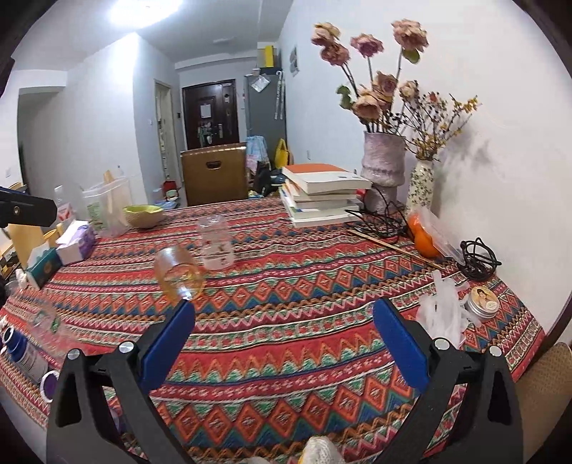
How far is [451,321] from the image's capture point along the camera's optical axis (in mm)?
225

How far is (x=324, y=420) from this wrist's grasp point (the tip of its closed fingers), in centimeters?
16.6

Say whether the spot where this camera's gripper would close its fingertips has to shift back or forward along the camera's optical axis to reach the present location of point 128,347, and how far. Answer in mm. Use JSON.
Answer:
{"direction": "back", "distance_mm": 67}

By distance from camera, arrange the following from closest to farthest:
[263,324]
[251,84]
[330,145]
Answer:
[263,324] → [330,145] → [251,84]

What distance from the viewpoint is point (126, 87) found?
1708mm

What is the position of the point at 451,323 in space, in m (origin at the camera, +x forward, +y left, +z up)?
(0.222, -0.232, -0.121)

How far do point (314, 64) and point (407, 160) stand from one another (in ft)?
4.333

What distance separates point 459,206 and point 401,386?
462mm

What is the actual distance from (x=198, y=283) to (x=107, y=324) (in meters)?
0.196

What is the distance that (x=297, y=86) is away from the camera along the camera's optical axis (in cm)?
188.3

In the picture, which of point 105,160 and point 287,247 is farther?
point 105,160

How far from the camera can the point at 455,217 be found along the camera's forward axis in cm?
44.3

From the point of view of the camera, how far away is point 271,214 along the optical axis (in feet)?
2.088

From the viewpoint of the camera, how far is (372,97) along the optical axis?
1.175ft

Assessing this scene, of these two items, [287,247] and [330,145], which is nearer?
[287,247]

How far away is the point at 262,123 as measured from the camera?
2.757 m

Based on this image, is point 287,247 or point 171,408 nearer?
point 171,408

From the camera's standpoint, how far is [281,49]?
2233 millimetres

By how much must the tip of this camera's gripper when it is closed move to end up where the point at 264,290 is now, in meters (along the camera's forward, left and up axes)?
(0.222, 0.035, -0.052)

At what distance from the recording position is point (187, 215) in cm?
66.8

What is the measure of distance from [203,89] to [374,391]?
5.144 metres

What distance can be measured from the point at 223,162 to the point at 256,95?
205.9 centimetres

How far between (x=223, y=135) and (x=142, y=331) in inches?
187.59

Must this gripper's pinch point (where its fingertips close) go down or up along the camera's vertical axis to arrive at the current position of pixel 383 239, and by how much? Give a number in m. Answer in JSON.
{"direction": "up", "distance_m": 0.028}

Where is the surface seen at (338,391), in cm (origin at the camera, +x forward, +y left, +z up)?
(19.7, -6.0, -17.5)

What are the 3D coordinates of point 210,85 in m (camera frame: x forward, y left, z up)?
(3.667, 1.588, 3.195)

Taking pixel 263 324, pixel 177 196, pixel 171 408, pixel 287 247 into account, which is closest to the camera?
pixel 171 408
